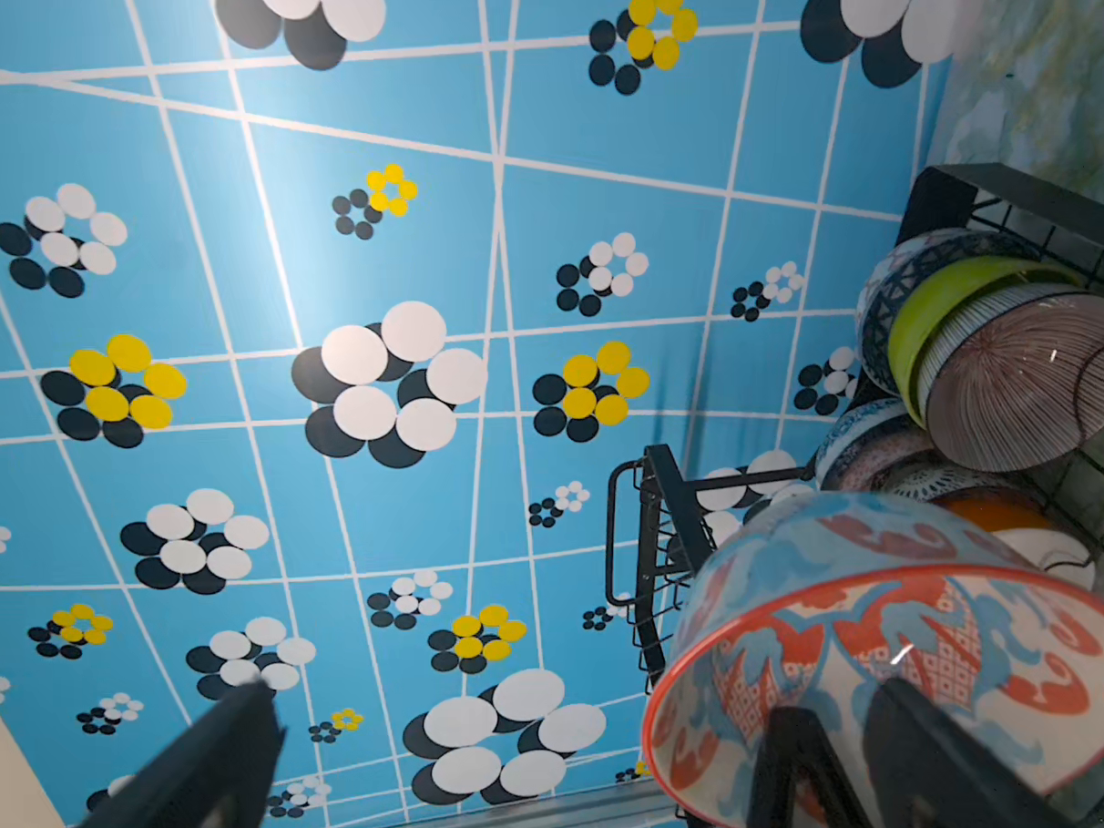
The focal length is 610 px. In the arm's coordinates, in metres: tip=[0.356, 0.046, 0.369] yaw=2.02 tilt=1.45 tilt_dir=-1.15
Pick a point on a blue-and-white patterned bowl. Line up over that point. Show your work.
Blue-and-white patterned bowl: at (1044, 661)
Going straight down, the gripper lands at: (556, 716)
Offset right in the image ≈ -0.041 m, ignoring height (the point only appears right of the landing spot because of the viewpoint)
Offset up in the image ≈ -0.055 m, ignoring height (the point only appears above the landing spot because of the viewpoint)
Image right, in the arm's axes = (cos(yaw), sin(yaw)) = (cos(2.02), sin(2.02)) = (-0.434, 0.901)
Image up, in the arm's axes = (-sin(yaw), cos(yaw)) = (-0.901, -0.434)
Move = offset right · image right + offset up · image up = -0.041 · (-0.434, 0.901) + (-0.055) · (-0.901, -0.434) = (0.067, -0.013) m
Target = tip + move = (0.356, 0.046) + (0.067, -0.013) = (0.423, 0.033) m
Length of the move = √(0.067² + (-0.013)²) = 0.068 m
Lined up before the move (within 0.02 m)? 0.068 ≥ 0.02, so no
